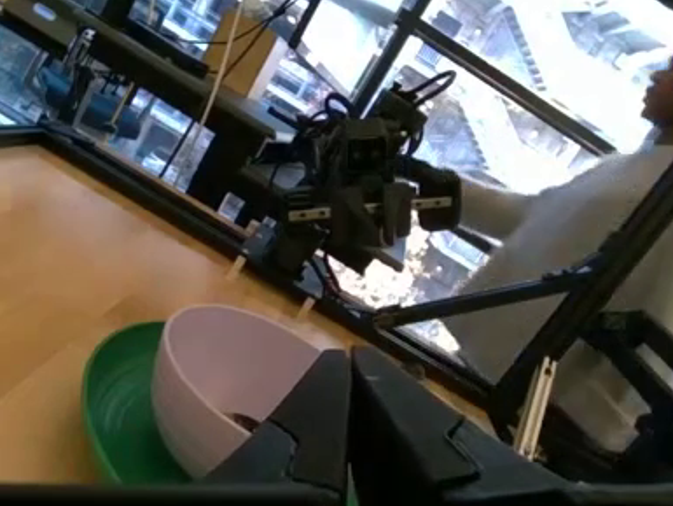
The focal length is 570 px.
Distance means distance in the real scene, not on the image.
Q: Let me check the distance from the spot at (117,126) to the spot at (111,11). Use a full sentence.
A: Between the spot at (117,126) and the spot at (111,11), the distance is 64.5 inches.
Q: From the camera, how far is the spot at (117,126)? Use a full sentence.
A: Measured from the camera, the spot at (117,126) is 102.8 inches away.
Q: How far is the spot at (14,475) from where the picture was taken? Use a full sentence.
A: The camera depth at the spot at (14,475) is 10.7 inches.
